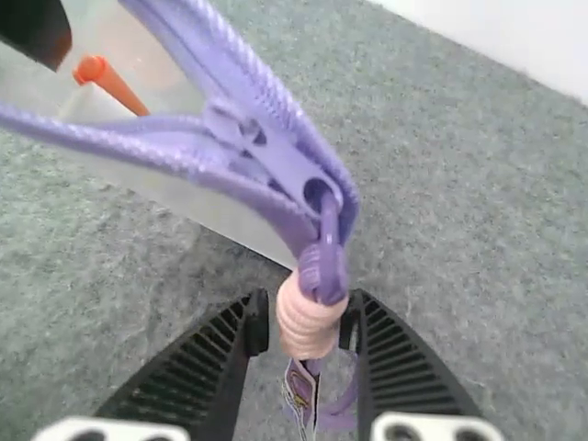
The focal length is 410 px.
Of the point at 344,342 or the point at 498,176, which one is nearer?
the point at 344,342

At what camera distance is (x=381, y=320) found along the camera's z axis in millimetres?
110

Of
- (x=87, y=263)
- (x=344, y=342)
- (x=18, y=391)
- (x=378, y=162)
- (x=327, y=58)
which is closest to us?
(x=344, y=342)

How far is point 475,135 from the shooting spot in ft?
1.163

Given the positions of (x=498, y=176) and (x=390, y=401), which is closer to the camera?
(x=390, y=401)

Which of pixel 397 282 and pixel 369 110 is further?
pixel 369 110

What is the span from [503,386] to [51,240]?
0.952ft

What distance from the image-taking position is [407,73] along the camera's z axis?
387mm

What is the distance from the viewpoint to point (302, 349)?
12.1 centimetres

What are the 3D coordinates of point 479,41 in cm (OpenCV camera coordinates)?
(17.3, -17.7, 41.1)

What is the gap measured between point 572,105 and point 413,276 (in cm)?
25.6

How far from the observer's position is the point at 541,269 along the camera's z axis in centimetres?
29.3

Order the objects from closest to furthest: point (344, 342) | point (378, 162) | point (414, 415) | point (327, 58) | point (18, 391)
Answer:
1. point (414, 415)
2. point (344, 342)
3. point (18, 391)
4. point (378, 162)
5. point (327, 58)

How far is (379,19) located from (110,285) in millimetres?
357

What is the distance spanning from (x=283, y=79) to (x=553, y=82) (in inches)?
10.19

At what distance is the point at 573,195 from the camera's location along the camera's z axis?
1.090ft

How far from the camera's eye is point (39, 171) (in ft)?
0.936

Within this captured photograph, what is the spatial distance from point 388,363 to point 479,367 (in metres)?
0.190

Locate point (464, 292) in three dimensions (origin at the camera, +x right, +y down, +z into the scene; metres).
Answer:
(0.107, 0.048, 0.276)

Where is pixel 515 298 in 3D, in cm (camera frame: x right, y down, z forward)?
(14.2, 5.2, 27.9)

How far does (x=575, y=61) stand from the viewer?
374mm

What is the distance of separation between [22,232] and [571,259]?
37.3 cm

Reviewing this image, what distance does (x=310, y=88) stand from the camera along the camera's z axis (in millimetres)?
361
